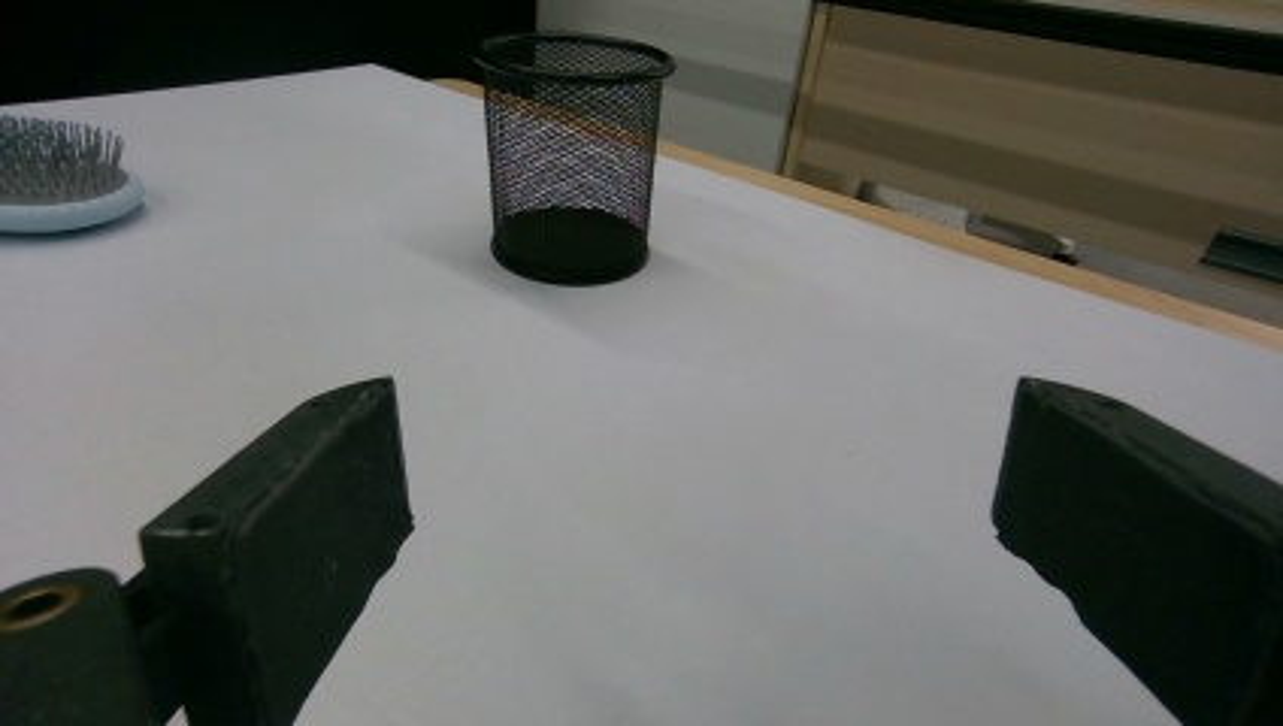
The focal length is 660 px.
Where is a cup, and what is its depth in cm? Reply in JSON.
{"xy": [573, 83], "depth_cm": 26.5}
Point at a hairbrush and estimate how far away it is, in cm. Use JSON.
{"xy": [68, 189], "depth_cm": 32.3}
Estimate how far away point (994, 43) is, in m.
1.195
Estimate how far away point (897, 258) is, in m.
0.381
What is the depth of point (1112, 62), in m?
1.109
